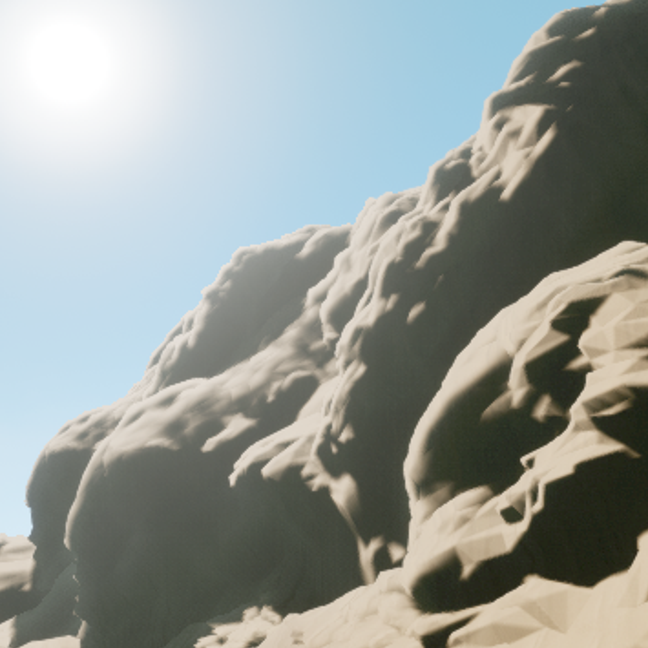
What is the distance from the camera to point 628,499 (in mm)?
15006

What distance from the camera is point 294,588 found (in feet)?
148

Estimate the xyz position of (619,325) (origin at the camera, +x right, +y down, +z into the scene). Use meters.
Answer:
(8.49, 0.07, 16.54)

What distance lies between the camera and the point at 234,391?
70.2 meters

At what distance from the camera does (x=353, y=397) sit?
45377 millimetres

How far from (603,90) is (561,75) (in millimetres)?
3466

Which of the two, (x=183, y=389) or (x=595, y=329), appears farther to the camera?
(x=183, y=389)

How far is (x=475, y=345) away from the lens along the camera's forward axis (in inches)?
952

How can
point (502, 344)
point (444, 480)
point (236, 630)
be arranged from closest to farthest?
1. point (502, 344)
2. point (444, 480)
3. point (236, 630)

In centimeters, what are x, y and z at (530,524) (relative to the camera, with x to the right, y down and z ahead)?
(619, 602, 1727)

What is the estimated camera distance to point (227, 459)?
6114 cm

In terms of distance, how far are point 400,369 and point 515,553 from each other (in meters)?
25.5

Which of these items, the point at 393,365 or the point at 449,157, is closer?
the point at 393,365

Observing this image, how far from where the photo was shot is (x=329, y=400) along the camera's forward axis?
162 ft

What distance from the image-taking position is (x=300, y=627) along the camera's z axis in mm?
25563

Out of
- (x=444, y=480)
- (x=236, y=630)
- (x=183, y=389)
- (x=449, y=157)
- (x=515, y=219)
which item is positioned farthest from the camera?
(x=183, y=389)

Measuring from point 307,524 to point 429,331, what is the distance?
59.9 feet

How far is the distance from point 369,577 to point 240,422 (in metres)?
31.2

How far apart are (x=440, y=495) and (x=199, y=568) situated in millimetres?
41554

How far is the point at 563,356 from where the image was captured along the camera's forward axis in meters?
18.8

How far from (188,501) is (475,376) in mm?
46454

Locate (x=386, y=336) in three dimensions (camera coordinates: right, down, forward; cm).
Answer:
(477, 103, 4412)

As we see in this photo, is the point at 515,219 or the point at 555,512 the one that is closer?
the point at 555,512
